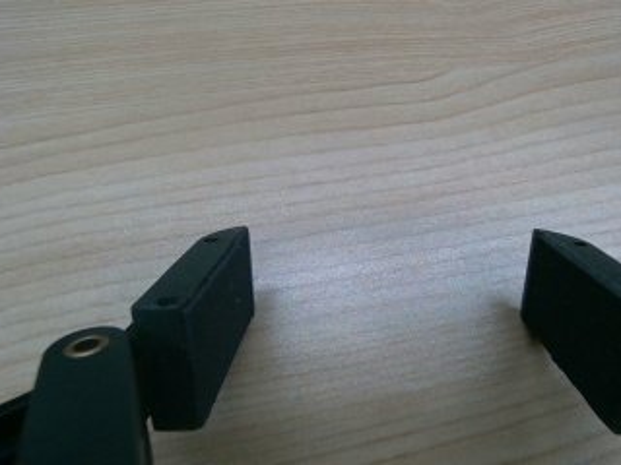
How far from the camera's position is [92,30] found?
0.170 m

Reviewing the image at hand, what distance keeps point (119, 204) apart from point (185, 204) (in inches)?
0.77

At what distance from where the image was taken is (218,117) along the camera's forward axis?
14.4cm

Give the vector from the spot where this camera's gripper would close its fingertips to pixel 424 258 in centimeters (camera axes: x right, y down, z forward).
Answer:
(1.1, 0.0, 0.2)

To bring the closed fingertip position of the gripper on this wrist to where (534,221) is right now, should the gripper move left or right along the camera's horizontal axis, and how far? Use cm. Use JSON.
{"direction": "right", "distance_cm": 4.5}

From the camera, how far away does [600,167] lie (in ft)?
0.405

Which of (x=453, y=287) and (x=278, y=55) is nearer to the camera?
(x=453, y=287)

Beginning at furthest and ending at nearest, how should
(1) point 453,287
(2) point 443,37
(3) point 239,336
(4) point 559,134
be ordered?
1. (2) point 443,37
2. (4) point 559,134
3. (1) point 453,287
4. (3) point 239,336

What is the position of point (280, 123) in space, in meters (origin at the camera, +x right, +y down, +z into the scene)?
(-0.010, -0.036, 0.141)

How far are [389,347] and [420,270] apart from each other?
0.023 meters

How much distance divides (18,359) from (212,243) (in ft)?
0.209

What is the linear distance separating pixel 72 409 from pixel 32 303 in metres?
0.077

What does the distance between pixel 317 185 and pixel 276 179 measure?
0.013m

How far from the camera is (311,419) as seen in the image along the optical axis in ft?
0.320

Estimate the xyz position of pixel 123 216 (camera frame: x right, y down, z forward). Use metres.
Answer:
(-0.054, -0.005, 0.128)

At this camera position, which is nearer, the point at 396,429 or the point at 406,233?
the point at 396,429

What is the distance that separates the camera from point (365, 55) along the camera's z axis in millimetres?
154

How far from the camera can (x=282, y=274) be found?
0.115m

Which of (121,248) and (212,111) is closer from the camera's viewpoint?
(121,248)

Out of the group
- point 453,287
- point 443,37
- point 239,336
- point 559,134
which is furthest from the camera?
point 443,37

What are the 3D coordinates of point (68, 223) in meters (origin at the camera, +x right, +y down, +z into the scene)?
(-0.069, -0.003, 0.128)

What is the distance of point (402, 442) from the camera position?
0.093 m

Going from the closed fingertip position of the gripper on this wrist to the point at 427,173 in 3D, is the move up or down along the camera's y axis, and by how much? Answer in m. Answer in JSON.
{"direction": "up", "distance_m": 0.026}

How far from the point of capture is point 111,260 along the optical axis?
0.121 m

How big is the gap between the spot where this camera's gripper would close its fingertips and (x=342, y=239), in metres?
0.014

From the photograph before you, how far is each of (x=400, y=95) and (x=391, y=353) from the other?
0.288 ft

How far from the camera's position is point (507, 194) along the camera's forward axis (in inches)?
4.77
